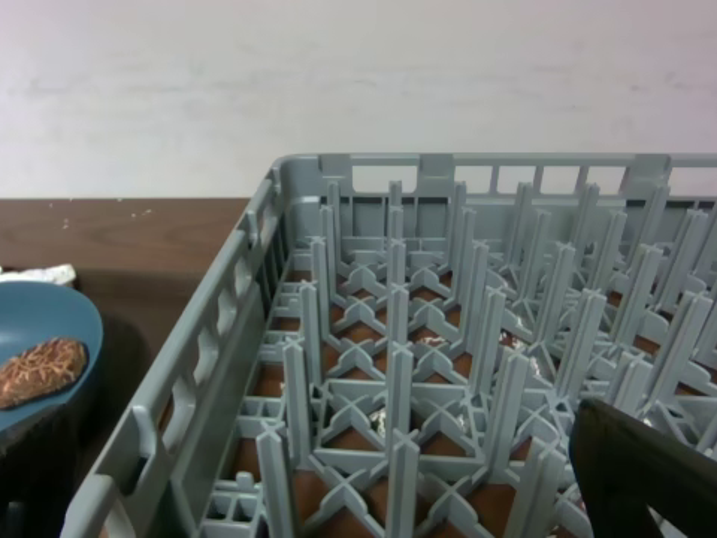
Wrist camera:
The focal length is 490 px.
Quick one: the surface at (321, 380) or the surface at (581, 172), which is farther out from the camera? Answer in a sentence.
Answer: The surface at (581, 172) is more distant.
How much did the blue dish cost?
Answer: The photo doesn't show what it cost, so I can't tell.
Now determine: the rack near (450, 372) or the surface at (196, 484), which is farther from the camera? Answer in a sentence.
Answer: The rack near (450, 372) is deeper.
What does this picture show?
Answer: A grey plastic dish rack with upright pegs sits on a brown wooden surface against a whitish wall, with a blue dish holding a brown item to its left and dark gripper parts at the lower edges.
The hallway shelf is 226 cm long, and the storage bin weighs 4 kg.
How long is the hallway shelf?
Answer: 226 cm
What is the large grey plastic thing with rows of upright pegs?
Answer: A dish rack
